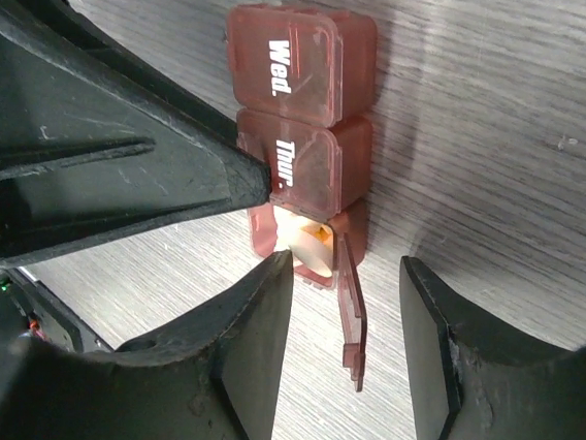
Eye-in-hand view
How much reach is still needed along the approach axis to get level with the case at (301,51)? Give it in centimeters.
2.3
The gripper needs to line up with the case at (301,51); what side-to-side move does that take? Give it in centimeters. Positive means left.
1.0
